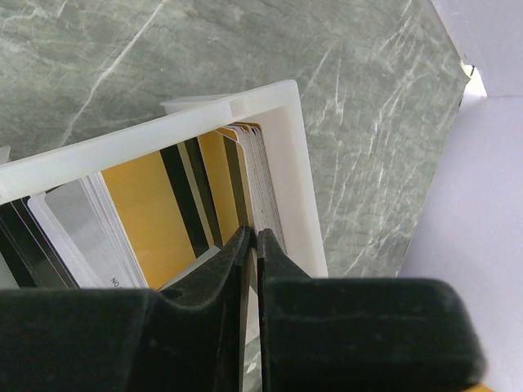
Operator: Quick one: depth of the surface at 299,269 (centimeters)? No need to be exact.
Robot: 9 cm
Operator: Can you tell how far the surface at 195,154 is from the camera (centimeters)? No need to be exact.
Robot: 20 cm
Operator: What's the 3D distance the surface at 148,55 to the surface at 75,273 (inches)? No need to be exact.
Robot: 5 in
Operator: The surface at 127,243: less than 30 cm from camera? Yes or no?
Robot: yes
